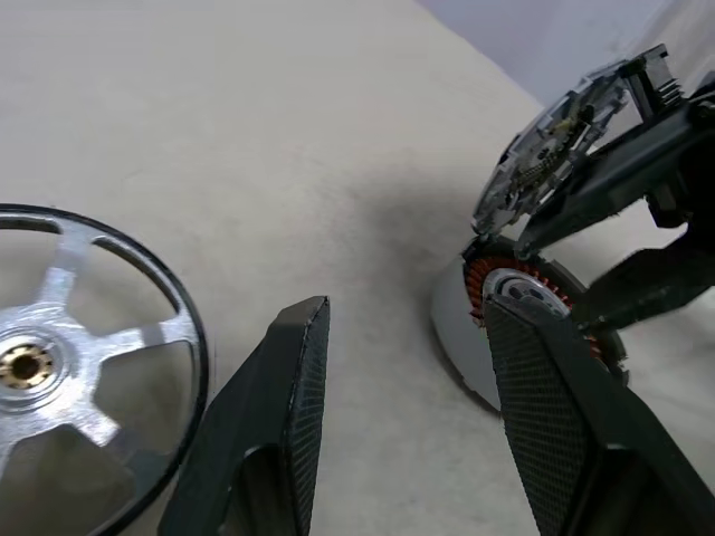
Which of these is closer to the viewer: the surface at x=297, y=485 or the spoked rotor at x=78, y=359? the surface at x=297, y=485
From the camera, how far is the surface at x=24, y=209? 111 millimetres
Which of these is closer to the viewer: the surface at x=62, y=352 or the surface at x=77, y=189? the surface at x=62, y=352
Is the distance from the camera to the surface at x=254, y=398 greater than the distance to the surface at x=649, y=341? no
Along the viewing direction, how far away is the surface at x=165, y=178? 190 millimetres
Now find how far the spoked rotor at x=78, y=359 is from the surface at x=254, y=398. 66 millimetres
